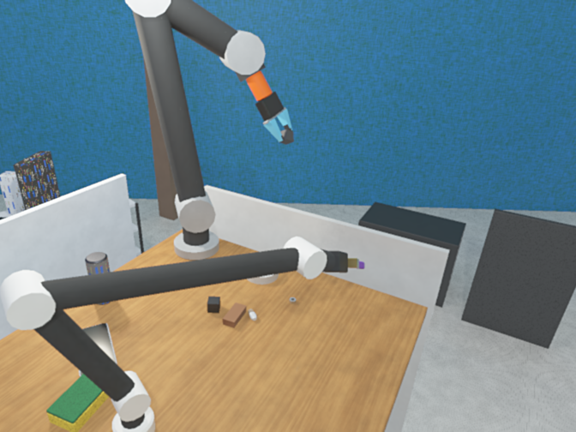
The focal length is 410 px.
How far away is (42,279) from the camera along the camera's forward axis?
1.786ft

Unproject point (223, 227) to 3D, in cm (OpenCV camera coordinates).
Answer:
(-24.3, 4.3, 153.1)

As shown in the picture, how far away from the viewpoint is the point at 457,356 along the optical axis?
2.19 m

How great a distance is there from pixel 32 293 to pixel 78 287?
0.183 ft

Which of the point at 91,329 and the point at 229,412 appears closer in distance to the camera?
the point at 229,412

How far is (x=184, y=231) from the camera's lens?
4.117 feet

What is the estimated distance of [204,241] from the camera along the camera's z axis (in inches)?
50.14

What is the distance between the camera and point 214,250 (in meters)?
1.28

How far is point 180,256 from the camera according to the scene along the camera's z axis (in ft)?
4.14

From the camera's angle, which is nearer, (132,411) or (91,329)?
(132,411)

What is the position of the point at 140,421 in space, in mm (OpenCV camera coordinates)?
(-260, 361, 712)

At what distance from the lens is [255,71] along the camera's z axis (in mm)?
1145

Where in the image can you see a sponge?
[76, 405]

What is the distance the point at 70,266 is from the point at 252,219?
647 mm

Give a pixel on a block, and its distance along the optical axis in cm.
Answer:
(234, 315), 101.7 cm

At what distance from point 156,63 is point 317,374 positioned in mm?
823

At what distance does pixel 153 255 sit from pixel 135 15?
675 mm

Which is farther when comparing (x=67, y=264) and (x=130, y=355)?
(x=67, y=264)

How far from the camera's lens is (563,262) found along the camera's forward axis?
6.802 feet
